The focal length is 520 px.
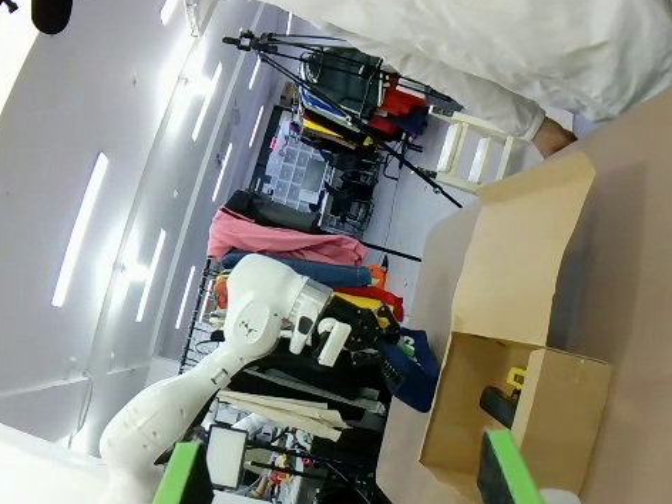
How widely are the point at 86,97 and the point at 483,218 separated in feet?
9.429

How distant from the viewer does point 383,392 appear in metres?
2.166

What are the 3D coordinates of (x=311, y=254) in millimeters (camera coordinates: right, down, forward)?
(-106, 8, 2181)

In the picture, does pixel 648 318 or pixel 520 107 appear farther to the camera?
pixel 520 107

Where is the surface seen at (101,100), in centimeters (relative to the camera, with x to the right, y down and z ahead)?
(-151.6, -101.5, 303.3)

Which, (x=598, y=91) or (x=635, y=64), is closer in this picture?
(x=635, y=64)

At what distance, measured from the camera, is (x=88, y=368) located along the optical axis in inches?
153.62

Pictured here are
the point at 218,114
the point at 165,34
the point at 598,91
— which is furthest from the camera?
the point at 218,114

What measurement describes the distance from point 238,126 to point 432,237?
4.925 metres

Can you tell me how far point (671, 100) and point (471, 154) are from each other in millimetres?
2434

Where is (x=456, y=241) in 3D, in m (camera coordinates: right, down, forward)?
(0.234, -0.023, 0.985)

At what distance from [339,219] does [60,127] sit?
135.49 inches

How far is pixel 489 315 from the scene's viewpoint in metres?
0.566

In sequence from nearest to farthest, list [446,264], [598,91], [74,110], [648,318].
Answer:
[648,318], [598,91], [446,264], [74,110]

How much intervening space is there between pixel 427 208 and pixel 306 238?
6.939 ft

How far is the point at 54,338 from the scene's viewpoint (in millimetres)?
3115

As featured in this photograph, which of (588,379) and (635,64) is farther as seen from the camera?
(635,64)

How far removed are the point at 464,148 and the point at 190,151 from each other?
3430 mm

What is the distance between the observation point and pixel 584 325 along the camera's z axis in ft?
1.660

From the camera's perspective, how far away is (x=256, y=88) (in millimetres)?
5766

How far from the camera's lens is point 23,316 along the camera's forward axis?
2.605 metres

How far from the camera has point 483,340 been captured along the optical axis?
0.667m

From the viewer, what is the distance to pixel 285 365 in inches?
82.46
